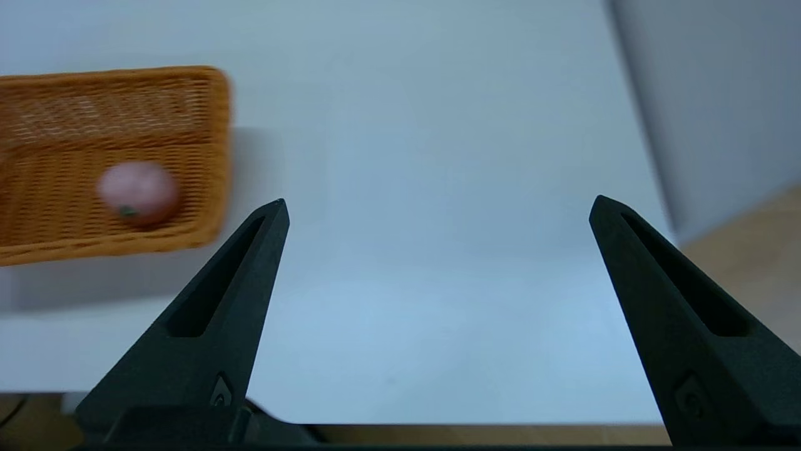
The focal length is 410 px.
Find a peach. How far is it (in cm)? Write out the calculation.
Location: (137, 193)
Edge pixels: (120, 217), (161, 166)
Apparent size = sqrt((161 - 120)^2 + (217 - 166)^2) = 65 px
True size ≈ 6.2 cm
Depth = focal length * true size / apparent size = 410 * 6.2 / 65 = 39.1 cm
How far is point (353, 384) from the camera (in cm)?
38.0
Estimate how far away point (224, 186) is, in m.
0.379
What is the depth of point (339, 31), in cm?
54.1
